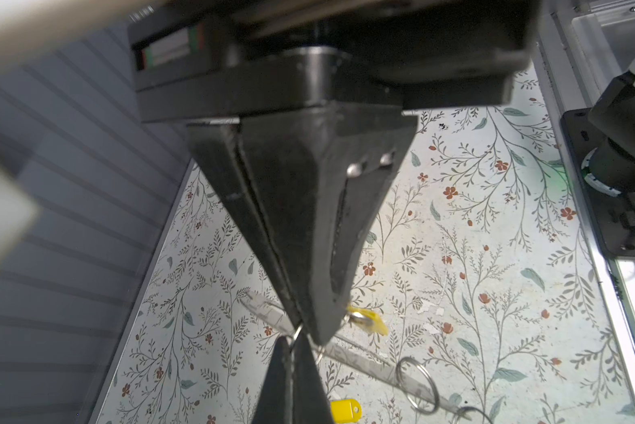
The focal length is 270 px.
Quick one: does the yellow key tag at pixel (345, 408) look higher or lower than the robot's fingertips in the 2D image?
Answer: The yellow key tag at pixel (345, 408) is lower in the 2D image.
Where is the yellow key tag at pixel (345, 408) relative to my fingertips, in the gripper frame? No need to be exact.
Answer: Shift 7 centimetres right, 29 centimetres down and 13 centimetres forward.
